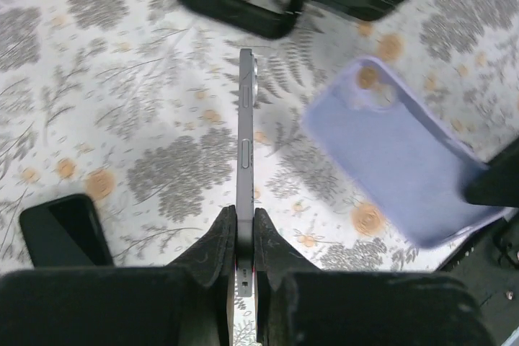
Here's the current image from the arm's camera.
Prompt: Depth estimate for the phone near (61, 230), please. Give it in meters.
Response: 0.319 meters from the camera.

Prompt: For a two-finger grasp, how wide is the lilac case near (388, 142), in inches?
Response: Approximately 2.9 inches.

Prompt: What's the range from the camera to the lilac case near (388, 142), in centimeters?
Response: It's about 23.0 centimeters away.

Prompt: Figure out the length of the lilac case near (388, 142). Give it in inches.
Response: Around 5.8 inches, longest side.

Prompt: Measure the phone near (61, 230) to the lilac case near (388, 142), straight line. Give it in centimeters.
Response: Approximately 32.2 centimeters.

